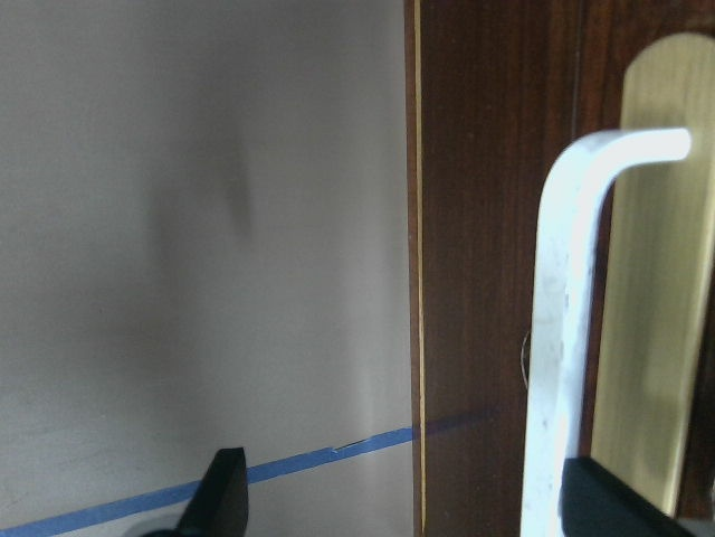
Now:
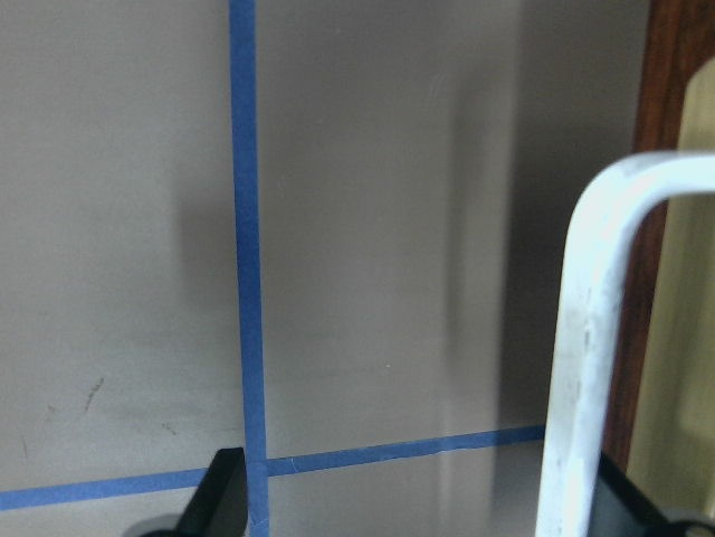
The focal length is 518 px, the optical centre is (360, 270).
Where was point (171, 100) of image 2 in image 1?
out of view
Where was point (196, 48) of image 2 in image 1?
out of view
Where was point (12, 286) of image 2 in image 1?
out of view
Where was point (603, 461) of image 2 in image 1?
on the gripper
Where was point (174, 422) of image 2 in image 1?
out of view
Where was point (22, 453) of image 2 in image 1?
out of view
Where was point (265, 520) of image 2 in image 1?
out of view
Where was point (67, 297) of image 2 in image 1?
out of view
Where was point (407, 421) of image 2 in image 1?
[145, 469]
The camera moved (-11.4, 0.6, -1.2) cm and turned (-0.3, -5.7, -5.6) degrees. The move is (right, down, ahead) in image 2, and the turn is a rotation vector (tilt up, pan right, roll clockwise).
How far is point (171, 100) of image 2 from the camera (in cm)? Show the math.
In image 1: out of view, so can't triangulate
Depth by eye ≈ 20.7 cm
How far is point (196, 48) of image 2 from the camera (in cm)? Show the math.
In image 1: out of view, so can't triangulate
Depth by eye ≈ 20.4 cm
